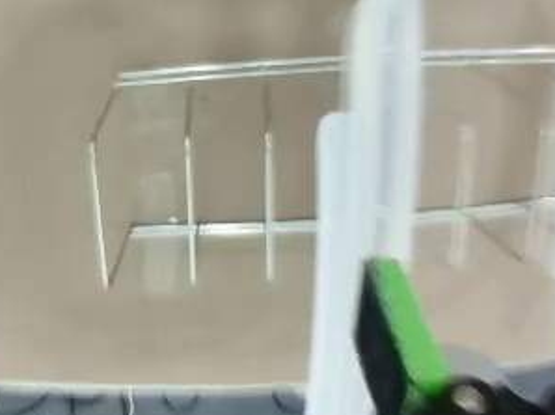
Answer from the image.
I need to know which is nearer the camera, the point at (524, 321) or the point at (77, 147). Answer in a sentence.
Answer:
Comparing the point at (524, 321) with the point at (77, 147), the nearer to the camera is the point at (77, 147).
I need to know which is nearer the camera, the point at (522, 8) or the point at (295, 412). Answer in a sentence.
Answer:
Comparing the point at (522, 8) with the point at (295, 412), the nearer to the camera is the point at (522, 8).
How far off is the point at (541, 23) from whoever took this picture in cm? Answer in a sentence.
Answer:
From where the picture was taken, the point at (541, 23) is about 35.1cm away.
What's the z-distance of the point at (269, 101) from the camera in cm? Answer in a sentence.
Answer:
The depth of the point at (269, 101) is 35.3cm.
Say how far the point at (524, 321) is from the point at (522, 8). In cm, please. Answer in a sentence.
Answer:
The segment joining the point at (524, 321) and the point at (522, 8) has a length of 19.6cm.
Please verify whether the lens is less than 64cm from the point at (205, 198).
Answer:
Yep.
